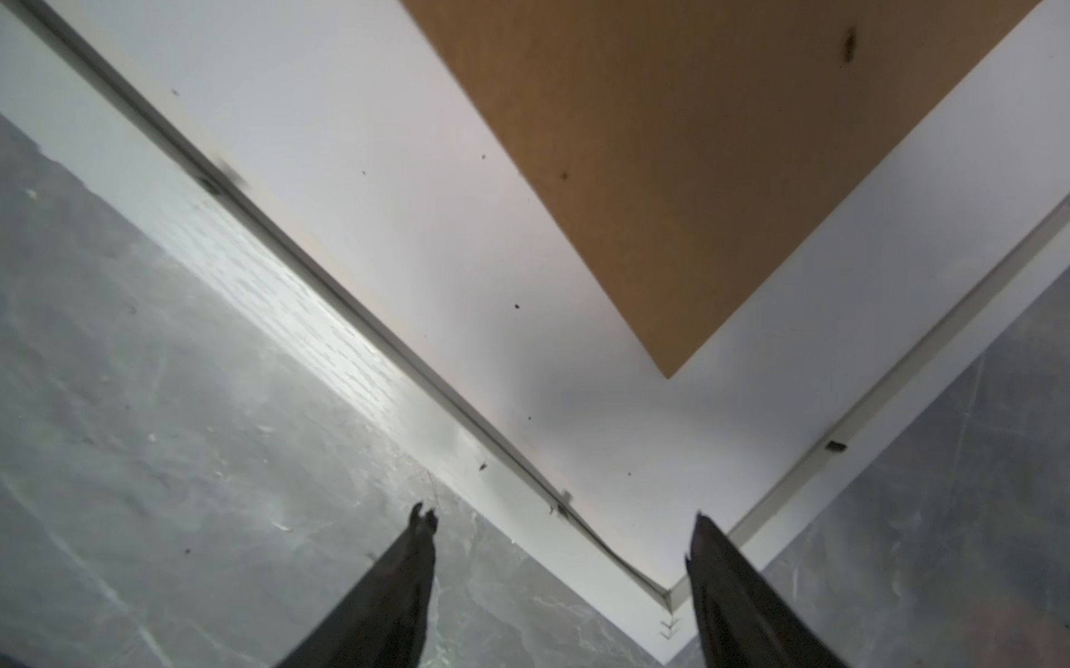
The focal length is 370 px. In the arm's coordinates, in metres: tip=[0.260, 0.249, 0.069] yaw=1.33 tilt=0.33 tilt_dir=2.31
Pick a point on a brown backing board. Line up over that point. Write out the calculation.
Brown backing board: pixel (711, 163)
Where the gripper would land: (528, 432)
Offset right in the picture: about 0.060 m
Offset up in the picture: about 0.092 m
Picture right, in the arm's axes = (cos(yaw), sin(yaw)) = (cos(1.33), sin(1.33)) = (0.238, 0.971)
Picture up, in the arm's axes = (-sin(yaw), cos(yaw)) = (-0.971, 0.238)
Move = offset right * picture right + offset up * picture up = 0.060 * (0.238, 0.971) + 0.092 * (-0.971, 0.238) = (-0.075, 0.080) m
Target = tip + move = (0.260, 0.249) + (-0.075, 0.080) = (0.185, 0.329) m
Distance to move = sqrt((-0.075)^2 + 0.080^2) = 0.110 m
Lined up before moving (within 0.02 m)? 0.110 >= 0.02, so no
